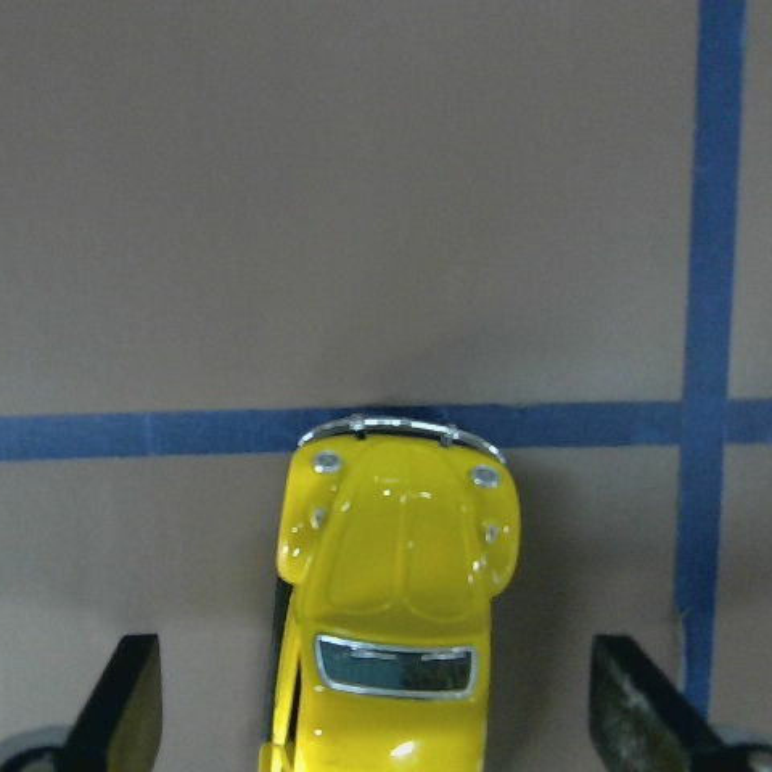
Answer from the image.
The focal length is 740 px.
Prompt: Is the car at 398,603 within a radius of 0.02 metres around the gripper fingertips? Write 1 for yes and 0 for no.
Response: 0

